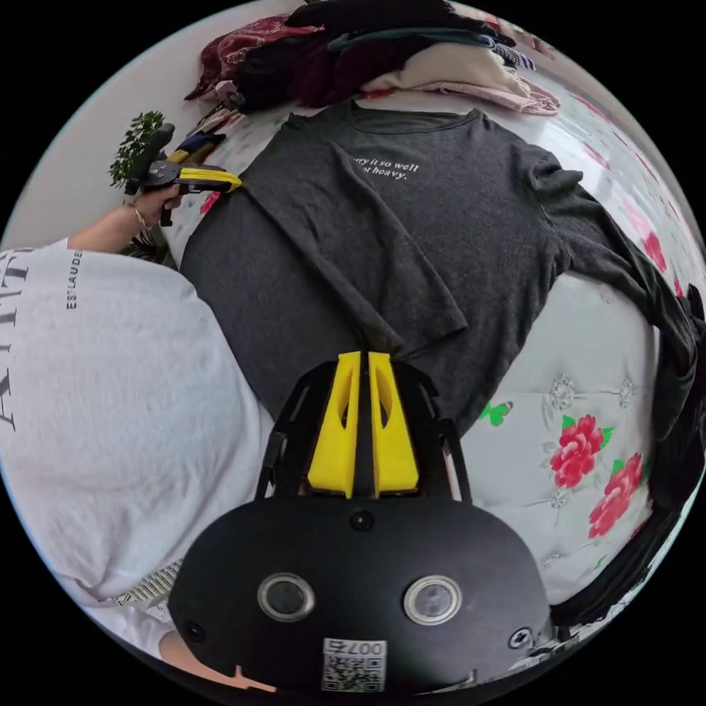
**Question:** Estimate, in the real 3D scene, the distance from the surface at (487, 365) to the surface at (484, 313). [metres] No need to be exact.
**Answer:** Around 0.05 metres.

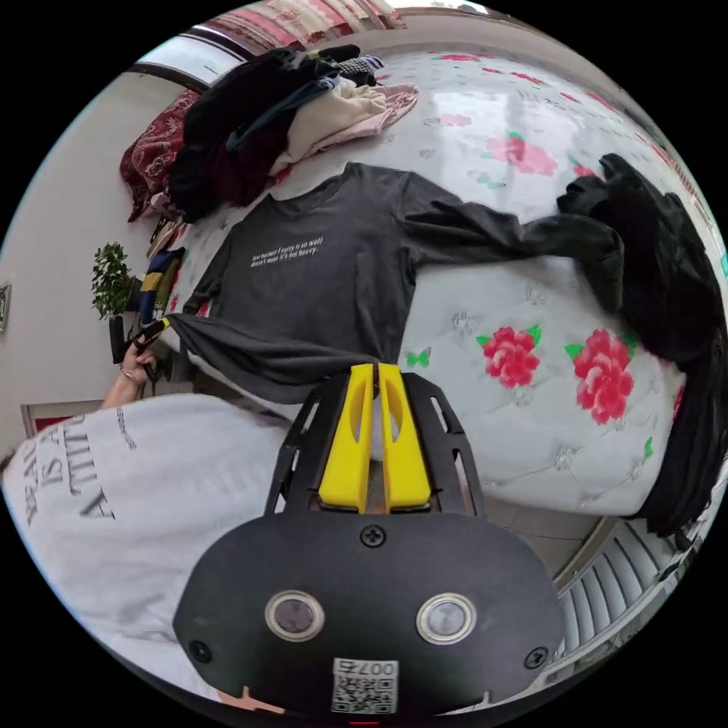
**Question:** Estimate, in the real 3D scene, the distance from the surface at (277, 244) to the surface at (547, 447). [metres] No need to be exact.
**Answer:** Around 0.71 metres.

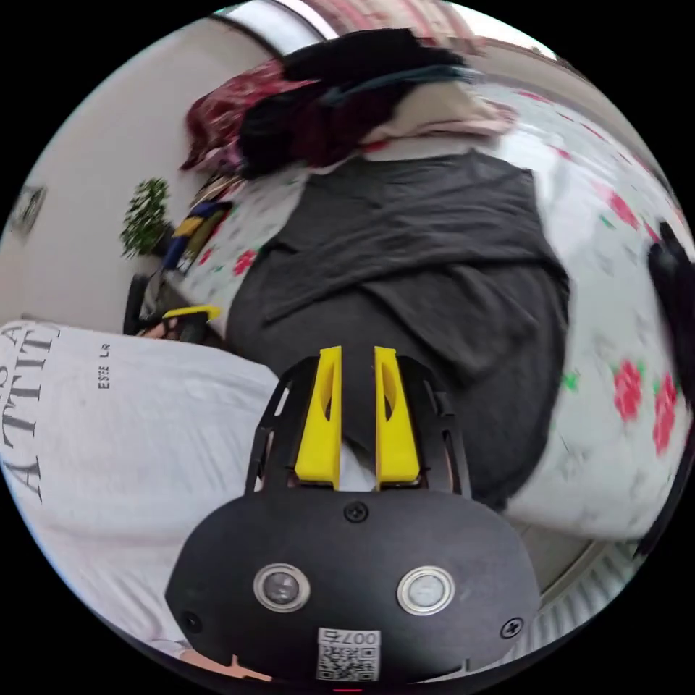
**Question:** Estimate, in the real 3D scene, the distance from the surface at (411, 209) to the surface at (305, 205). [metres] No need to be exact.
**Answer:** Around 0.27 metres.

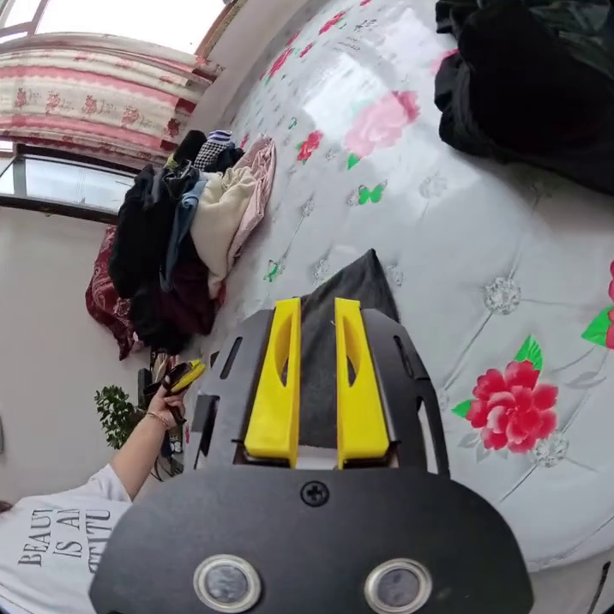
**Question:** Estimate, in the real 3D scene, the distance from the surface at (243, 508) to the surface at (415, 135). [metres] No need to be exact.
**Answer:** Around 0.45 metres.

